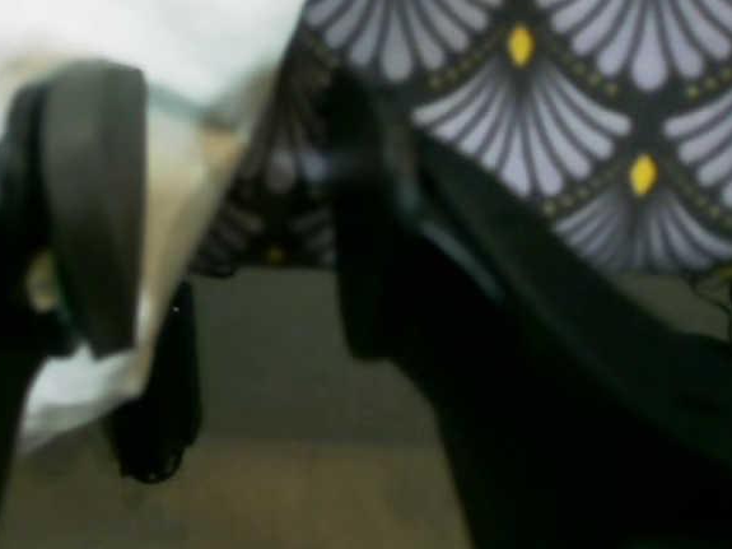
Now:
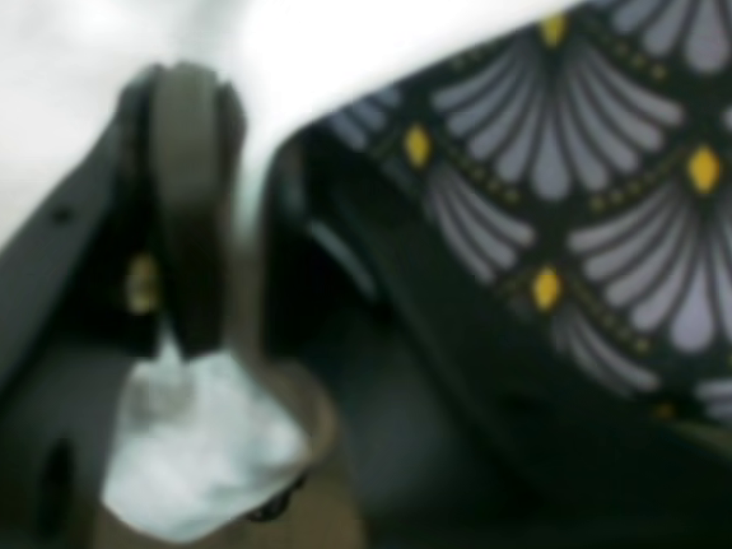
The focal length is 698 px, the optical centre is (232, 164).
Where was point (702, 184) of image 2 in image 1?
[519, 58]
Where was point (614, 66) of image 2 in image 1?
out of view
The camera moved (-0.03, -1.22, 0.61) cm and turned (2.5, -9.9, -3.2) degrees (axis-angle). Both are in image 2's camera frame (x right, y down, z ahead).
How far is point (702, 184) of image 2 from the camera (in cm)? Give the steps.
Same point in image 1: (519, 58)
Lens distortion: small
Corrected for the turn = (519, 58) rotated by (-2.5, 9.9, 3.2) degrees = (676, 102)
Parallax in y = 102 − 184 = -82 px
Pixels from centre = 102 − 164 = -62 px
Depth = (focal length × move down − pixels from centre × move ahead) ÷ parallax = (698 × (-1.22) − (-62) × 0.61) ÷ (-82) = (-851.56 − (-37.82)) ÷ (-82) = -813.74 ÷ (-82) = 9.9 cm
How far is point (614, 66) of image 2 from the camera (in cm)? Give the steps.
Same point in image 1: out of view, so can't triangulate
Estimated depth ≈ 10.0 cm
